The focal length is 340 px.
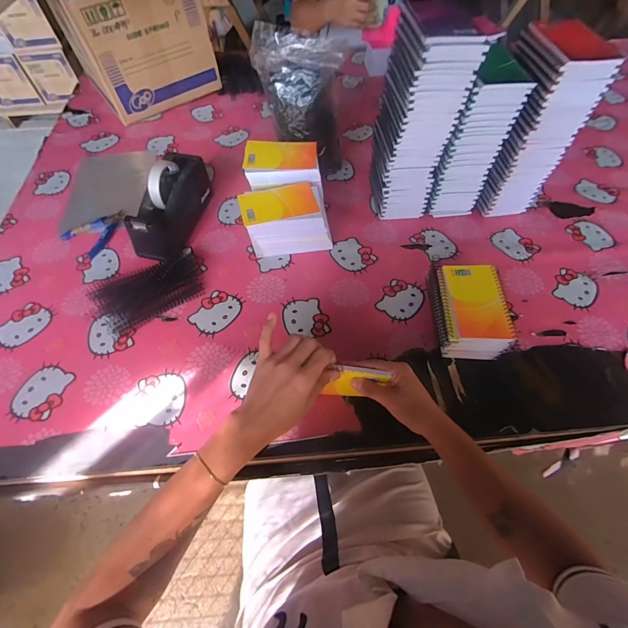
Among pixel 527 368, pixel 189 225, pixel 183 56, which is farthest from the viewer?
pixel 183 56

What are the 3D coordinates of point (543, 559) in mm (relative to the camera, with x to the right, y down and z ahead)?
(258, 276, 387)

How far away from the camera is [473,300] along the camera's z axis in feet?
1.689

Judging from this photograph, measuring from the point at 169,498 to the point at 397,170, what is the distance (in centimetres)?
60.1

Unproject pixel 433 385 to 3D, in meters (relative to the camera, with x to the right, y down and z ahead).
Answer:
(0.184, 0.111, 0.530)

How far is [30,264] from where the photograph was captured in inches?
25.44

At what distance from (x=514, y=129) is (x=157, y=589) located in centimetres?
78.7

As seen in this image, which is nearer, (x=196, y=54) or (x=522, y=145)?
(x=522, y=145)

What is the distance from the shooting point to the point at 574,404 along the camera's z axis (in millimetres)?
521

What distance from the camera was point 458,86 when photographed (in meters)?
0.495

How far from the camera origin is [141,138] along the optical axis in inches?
33.99

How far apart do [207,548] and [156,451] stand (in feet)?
3.067

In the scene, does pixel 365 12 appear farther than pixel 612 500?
No

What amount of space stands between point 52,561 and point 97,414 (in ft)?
3.633

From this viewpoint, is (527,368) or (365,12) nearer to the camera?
(527,368)

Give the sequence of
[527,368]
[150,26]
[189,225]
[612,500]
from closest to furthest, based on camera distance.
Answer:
1. [527,368]
2. [189,225]
3. [150,26]
4. [612,500]

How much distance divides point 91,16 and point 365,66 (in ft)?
2.423

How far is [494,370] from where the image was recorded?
53.6 cm

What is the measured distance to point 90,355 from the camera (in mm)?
547

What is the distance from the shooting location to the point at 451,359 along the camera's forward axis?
1.802 ft

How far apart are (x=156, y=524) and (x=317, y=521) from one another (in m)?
0.303

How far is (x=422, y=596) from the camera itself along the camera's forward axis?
26.9 cm

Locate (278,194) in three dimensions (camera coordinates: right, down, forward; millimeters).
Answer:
(-62, -212, 609)
